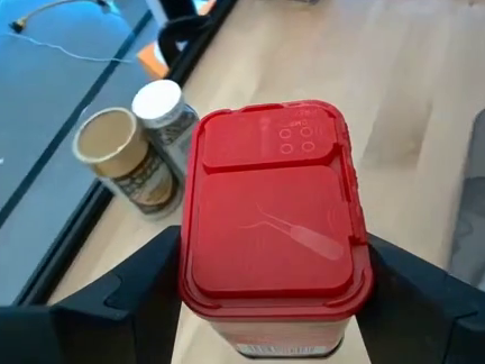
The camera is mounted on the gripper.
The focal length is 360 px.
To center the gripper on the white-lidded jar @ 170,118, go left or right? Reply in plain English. Compared with the jaws, the white-lidded jar @ 170,118 is off to the left.
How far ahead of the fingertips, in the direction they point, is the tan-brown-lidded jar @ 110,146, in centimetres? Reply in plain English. Ignoring sideways offset, the tan-brown-lidded jar @ 110,146 is ahead of the fingertips along the approach axis by 20.1 centimetres.
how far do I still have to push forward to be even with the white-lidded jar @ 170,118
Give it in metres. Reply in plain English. The forward offset of the white-lidded jar @ 170,118 from the gripper's fingertips along the gripper's axis is 0.215 metres.
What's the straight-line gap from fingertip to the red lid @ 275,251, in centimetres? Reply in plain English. Measured at the fingertips, my distance to the red lid @ 275,251 is 2.0 centimetres.
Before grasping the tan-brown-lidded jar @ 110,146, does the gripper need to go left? Yes.
